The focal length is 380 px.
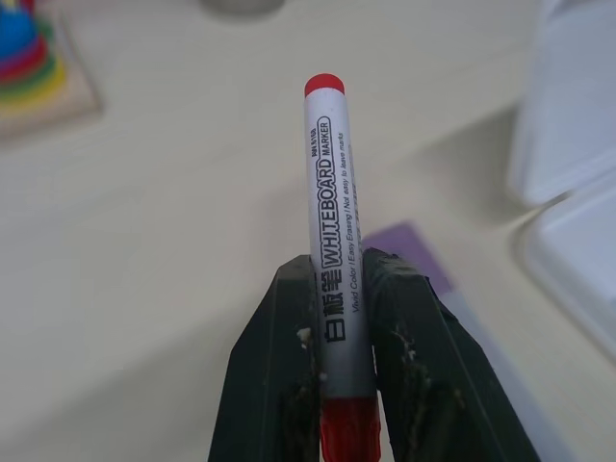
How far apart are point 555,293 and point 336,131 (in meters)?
0.129

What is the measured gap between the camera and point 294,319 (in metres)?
0.071

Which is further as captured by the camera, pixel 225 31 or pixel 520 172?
pixel 225 31

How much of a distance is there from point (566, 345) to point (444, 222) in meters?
0.072

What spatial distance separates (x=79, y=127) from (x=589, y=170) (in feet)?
0.928

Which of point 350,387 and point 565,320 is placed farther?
point 565,320

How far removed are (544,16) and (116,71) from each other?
0.253m

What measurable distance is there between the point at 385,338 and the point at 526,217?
0.149 m

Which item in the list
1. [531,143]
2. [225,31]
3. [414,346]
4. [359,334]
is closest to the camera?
[414,346]

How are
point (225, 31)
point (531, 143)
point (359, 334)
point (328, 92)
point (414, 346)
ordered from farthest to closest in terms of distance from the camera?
point (225, 31) → point (531, 143) → point (328, 92) → point (359, 334) → point (414, 346)

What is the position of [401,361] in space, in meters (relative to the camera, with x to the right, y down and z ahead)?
(0.016, 0.021, 0.064)

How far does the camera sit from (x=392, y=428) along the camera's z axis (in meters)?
0.071

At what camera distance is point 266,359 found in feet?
0.208

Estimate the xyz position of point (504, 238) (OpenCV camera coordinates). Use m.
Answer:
(0.094, 0.001, 0.180)

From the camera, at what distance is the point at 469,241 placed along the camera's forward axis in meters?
0.181

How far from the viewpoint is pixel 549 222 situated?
0.595 feet

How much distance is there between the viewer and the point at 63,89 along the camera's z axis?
0.744ft

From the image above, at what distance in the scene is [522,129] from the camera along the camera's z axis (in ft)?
0.508

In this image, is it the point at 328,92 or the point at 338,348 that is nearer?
the point at 338,348

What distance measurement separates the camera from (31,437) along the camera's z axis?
0.138 m

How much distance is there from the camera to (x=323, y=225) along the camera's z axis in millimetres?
95

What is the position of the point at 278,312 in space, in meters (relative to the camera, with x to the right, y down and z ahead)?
(-0.005, 0.015, 0.073)

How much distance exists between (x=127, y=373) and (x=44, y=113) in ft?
0.541
